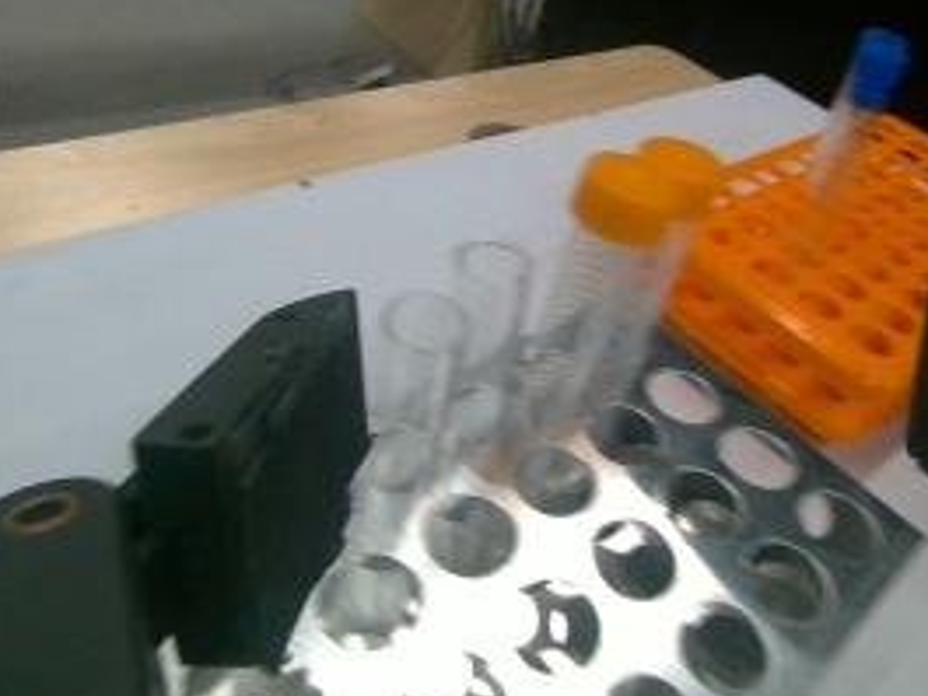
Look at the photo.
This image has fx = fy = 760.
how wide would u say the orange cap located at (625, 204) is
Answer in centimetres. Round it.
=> 2 centimetres
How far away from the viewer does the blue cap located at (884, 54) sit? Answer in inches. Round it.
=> 10 inches
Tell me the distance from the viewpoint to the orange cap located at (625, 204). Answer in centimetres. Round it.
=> 15 centimetres
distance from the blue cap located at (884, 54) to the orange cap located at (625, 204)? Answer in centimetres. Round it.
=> 17 centimetres
